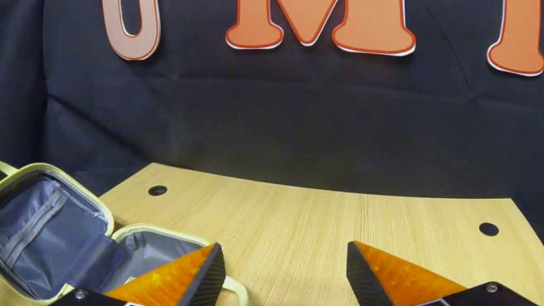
lens-to-point at column 327, row 70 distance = 489 mm
the point at column 289, row 199 camera distance = 645 mm
far object the point at column 488, row 198 vs the point at column 122, row 301 = The point at column 488, row 198
the point at column 378, row 272 z distance from camera = 111 mm
lens-to-point at column 120, row 65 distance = 639 mm
lens-to-point at column 216, row 11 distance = 482 mm
